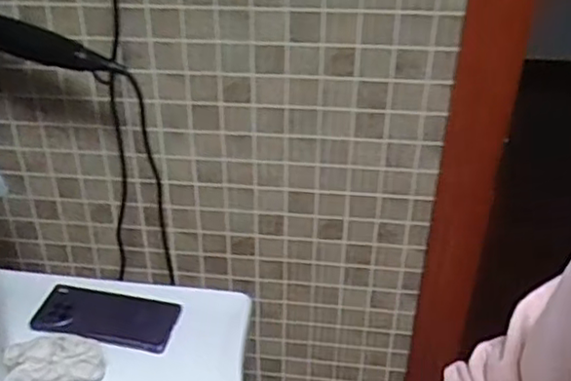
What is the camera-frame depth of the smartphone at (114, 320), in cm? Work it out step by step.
Edges: (40, 305), (173, 330)
Real size parallel to the image plane ≈ 15.8 cm
Apparent size = sqrt((173 - 40)^2 + (330 - 305)^2) = 135 px
Focal length ≈ 650 px
Distance = focal length * real size / apparent size = 650 * 15.8 / 135 = 76.1 cm
